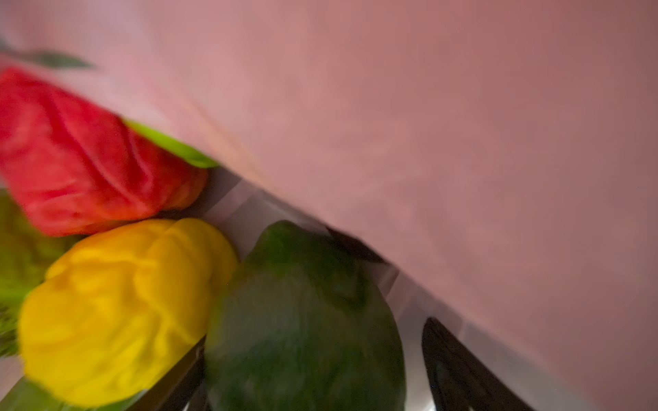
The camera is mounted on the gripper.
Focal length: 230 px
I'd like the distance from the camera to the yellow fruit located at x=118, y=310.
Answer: 8.1 centimeters
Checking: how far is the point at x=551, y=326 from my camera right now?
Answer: 9.7 centimeters
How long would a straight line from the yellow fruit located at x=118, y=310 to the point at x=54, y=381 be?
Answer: 2.9 centimeters
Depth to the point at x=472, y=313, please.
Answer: 10.3 centimeters
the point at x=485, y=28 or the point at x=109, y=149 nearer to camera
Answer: The point at x=109, y=149
